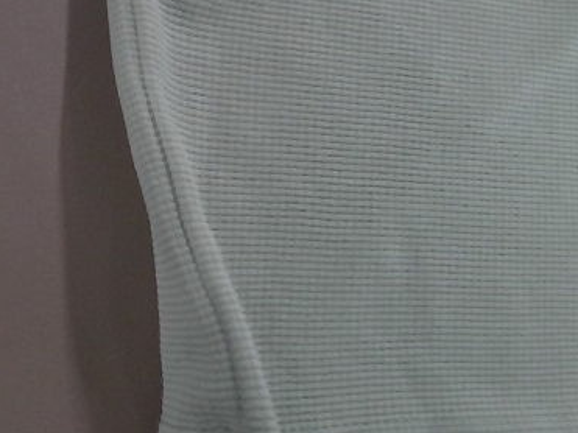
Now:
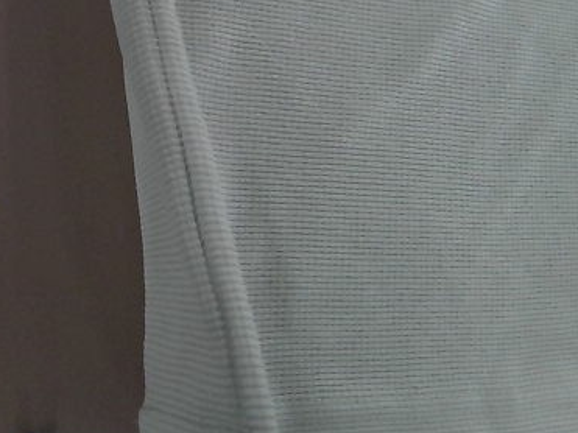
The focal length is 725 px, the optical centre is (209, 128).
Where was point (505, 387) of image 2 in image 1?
out of view
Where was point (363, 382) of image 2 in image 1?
[513, 401]
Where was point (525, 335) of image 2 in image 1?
out of view
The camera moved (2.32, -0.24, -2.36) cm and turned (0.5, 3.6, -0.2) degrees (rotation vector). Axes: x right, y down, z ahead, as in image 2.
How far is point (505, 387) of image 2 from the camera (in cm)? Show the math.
Match in image 1: out of view, so can't triangulate
Estimated depth ≈ 25.4 cm
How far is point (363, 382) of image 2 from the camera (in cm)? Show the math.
Match in image 1: (513, 401)
Lens distortion: small
With the camera's turn undone = (513, 401) rotated by (-0.5, -3.6, 0.2) degrees = (461, 403)
Shift in x = 461 − 363 = 98 px
Pixels from centre = 461 − 209 = 252 px
Depth = (focal length × move right − pixels from centre × move ahead) / shift = (725 × 2.32 − 252 × (-2.36)) / 98 = (1682 − (-594.72)) / 98 = 2276.72 / 98 = 23.2 cm
